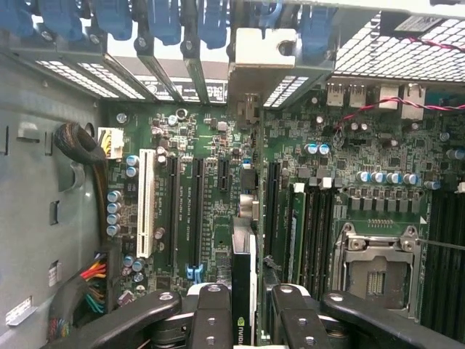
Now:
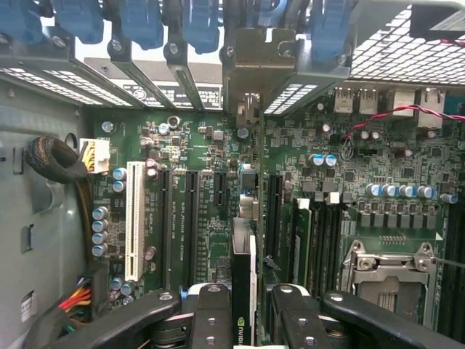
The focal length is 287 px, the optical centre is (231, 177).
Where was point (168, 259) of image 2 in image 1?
[175, 239]
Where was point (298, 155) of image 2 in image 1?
[295, 144]
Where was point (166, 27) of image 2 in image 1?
[183, 27]
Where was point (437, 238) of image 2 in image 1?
[422, 221]
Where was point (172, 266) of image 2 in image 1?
[179, 246]
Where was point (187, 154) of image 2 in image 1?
[193, 143]
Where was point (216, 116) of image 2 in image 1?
[220, 109]
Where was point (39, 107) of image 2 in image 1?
[65, 98]
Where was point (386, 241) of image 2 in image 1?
[375, 224]
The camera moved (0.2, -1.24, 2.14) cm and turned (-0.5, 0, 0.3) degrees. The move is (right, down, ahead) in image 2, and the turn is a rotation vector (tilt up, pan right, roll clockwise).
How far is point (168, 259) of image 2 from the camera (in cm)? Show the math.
In image 1: (175, 239)
Lens distortion: small
Without the rotation = (175, 239) rotated by (0.5, 0, -0.3) degrees = (175, 237)
Shift in y = 237 − 259 = -22 px
Pixels from centre = 237 − 177 = 60 px
Depth = (focal length × move down − pixels from centre × move ahead) / shift = (287 × (-1.24) − 60 × 2.14) / (-22) = (-355.88 − 128.4) / (-22) = -484.28 / (-22) = 22.0 cm
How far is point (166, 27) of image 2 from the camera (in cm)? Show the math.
In image 1: (183, 27)
Lens distortion: small
Without the rotation = (183, 27) rotated by (0.5, 0, -0.3) degrees = (182, 24)
Shift in x = 182 − 166 = 16 px
Pixels from centre = 182 − 231 = -49 px
Depth = (focal length × move right − pixels from centre × move ahead) / shift = (287 × 0.2 − (-49) × 2.14) / 16 = (57.4 − (-104.86)) / 16 = 162.26 / 16 = 10.1 cm
